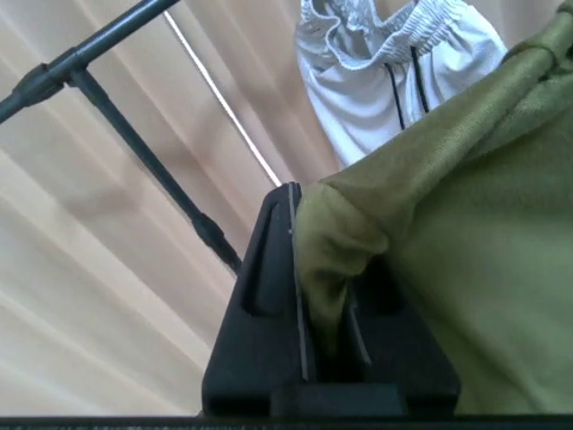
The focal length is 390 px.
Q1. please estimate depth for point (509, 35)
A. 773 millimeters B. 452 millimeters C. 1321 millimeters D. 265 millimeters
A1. A

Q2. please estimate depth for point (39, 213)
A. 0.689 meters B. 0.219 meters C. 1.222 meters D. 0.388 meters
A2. A

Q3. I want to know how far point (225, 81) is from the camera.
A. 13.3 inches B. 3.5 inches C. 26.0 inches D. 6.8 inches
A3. C

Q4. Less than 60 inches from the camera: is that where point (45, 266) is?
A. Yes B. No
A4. A

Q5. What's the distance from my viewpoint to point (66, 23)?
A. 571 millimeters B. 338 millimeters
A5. A

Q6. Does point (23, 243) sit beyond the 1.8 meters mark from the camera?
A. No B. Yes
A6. A

